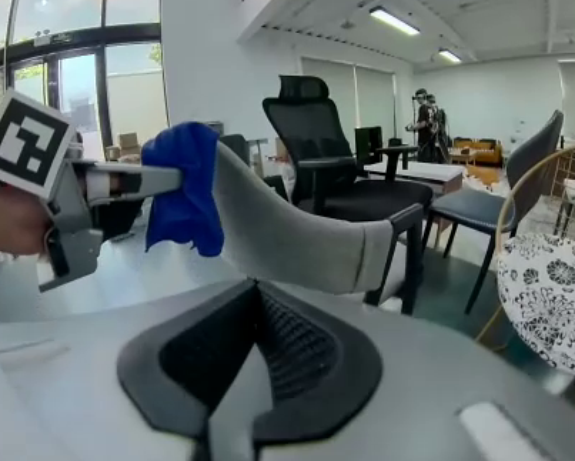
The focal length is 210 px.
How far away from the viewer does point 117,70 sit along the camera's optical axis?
1.965 m

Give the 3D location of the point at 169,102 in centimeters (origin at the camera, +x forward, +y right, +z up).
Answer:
(234.5, -164.5, 174.1)

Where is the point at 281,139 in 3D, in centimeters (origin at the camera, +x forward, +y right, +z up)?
(100.4, -2.1, 45.1)

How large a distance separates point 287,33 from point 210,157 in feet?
13.383

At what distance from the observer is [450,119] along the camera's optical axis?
426.7cm

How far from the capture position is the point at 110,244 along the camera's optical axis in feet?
5.167

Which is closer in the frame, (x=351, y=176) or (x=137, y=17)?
(x=351, y=176)

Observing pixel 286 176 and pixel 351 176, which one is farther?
pixel 286 176

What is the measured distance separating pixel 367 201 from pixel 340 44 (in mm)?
4348

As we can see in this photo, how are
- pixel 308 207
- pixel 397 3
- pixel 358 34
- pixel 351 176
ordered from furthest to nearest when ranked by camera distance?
pixel 358 34 > pixel 397 3 > pixel 351 176 > pixel 308 207

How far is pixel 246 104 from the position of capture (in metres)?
2.896

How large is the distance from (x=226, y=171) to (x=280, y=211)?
0.095m

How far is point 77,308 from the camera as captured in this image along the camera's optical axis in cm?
94.4

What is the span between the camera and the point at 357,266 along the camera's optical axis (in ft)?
1.069

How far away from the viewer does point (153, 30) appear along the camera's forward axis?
1880 mm

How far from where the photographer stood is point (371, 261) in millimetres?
328

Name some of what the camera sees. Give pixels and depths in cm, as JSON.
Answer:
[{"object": "chair", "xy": [296, 224], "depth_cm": 29.7}, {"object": "cloth", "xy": [186, 190], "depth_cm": 22.2}]

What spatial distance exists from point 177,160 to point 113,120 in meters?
3.451
